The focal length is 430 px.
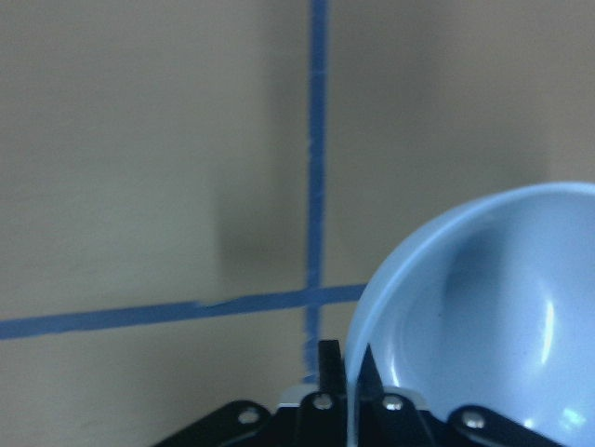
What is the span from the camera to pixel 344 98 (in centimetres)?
24.6

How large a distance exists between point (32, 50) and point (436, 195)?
23.1 cm

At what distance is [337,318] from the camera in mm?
259

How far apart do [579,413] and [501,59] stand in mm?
199

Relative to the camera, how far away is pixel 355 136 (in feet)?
0.818

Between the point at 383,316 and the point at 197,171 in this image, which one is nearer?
the point at 383,316

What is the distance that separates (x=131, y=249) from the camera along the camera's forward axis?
0.230m

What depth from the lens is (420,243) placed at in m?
0.161

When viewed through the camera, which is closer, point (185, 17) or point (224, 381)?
point (185, 17)

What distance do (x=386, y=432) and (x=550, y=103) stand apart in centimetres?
25.5

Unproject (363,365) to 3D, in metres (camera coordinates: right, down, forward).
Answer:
(0.020, 0.044, 0.137)

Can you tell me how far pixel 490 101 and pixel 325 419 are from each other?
0.753 feet

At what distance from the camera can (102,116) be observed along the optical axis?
0.723 ft

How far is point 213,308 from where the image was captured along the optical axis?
0.795 ft

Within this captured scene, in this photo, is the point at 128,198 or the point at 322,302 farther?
the point at 322,302

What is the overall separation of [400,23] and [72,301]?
0.776ft

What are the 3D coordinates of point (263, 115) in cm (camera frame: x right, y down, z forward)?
(-2.0, -6.0, 23.7)

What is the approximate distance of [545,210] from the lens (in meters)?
0.166

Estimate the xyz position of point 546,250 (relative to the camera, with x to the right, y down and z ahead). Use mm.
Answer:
(99, 10, 173)

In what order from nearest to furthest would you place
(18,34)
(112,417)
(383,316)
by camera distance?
(383,316), (18,34), (112,417)

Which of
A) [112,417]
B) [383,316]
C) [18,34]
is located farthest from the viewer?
[112,417]

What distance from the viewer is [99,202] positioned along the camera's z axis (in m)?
0.224
